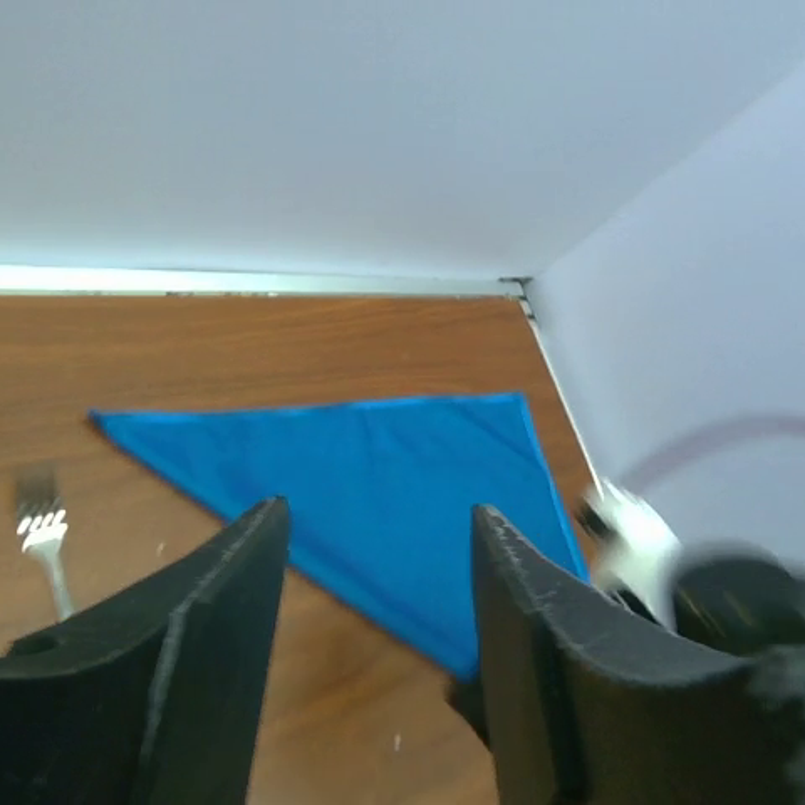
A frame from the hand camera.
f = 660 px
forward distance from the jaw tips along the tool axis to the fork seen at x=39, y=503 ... 172 millimetres
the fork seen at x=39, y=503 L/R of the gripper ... left
